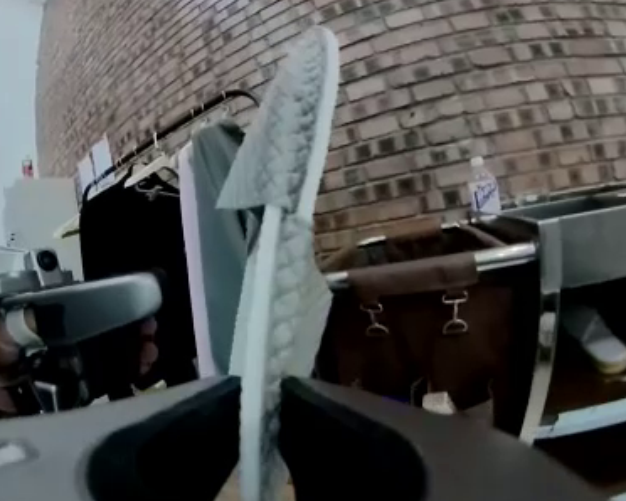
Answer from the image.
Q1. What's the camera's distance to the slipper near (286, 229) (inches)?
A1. 4 in

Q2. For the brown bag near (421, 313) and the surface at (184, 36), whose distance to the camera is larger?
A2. the surface at (184, 36)

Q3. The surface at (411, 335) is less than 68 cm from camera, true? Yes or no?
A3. yes

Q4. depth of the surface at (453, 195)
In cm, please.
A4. 67 cm

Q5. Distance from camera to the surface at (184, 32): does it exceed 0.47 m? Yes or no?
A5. yes

